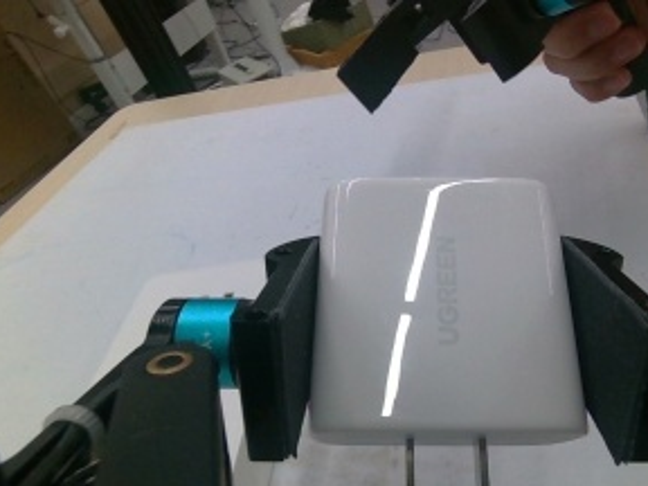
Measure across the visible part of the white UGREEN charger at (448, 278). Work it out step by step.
Physical size: about 4.4 cm
Opposite edges: (448, 181), (448, 437)
Apparent size = 437 - 181 = 256 px
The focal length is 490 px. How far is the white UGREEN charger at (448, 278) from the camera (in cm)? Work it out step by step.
Depth = focal length * physical size / apparent size = 490 * 4.4 / 256 = 8.4 cm
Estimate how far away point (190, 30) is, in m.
2.33
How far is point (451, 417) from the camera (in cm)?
8.1
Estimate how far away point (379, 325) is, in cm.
8.1
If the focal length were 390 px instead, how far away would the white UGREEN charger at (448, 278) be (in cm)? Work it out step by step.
Depth = focal length * physical size / apparent size = 390 * 4.4 / 256 = 6.7 cm
